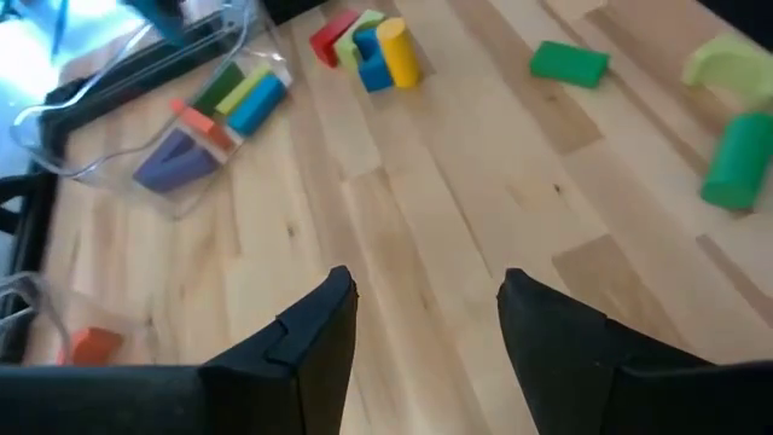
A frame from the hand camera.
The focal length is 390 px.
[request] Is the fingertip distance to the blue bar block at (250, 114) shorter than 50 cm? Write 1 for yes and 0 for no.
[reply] 1
